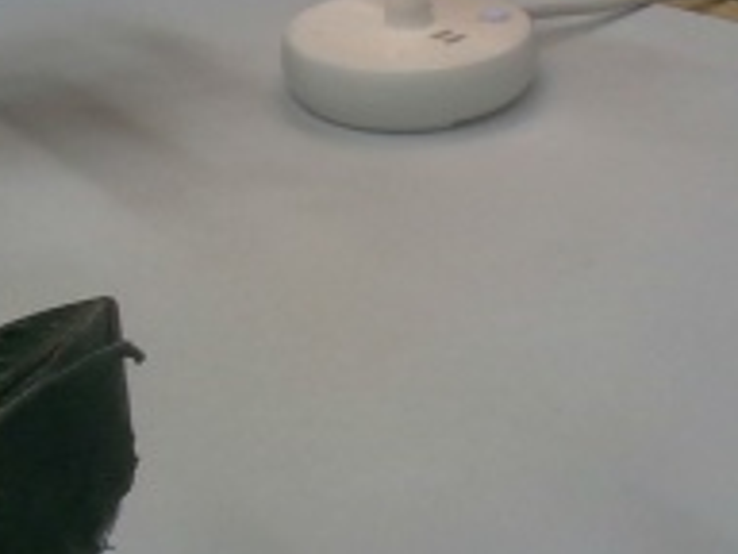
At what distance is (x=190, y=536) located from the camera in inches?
7.88

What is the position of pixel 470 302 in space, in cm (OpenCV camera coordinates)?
(3.3, 0.8, 26.4)

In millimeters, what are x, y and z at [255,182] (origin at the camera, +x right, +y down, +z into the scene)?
(-44, -37, 336)

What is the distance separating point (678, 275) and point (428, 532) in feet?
0.42

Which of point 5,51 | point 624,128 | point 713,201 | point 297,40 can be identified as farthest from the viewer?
point 5,51

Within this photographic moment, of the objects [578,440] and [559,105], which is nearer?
[578,440]

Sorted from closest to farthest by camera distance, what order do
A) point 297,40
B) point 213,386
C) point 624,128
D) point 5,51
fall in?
point 213,386 → point 624,128 → point 297,40 → point 5,51

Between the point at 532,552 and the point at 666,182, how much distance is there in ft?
0.59

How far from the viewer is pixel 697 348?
237mm

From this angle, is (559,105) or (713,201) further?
(559,105)

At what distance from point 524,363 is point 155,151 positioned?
0.20 m

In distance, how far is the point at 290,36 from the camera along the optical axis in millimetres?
383

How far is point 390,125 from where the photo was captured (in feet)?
1.17

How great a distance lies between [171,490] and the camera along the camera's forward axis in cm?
21.2

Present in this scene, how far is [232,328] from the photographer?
262 millimetres

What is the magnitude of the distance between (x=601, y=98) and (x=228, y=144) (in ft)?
0.56

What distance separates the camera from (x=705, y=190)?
1.009 feet

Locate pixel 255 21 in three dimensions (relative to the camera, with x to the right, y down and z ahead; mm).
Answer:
(-64, -147, 489)

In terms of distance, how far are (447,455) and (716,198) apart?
162mm

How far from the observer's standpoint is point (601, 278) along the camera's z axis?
0.880 ft

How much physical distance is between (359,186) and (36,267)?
119 millimetres

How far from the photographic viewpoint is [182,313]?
0.27 metres

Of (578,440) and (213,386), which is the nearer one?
(578,440)
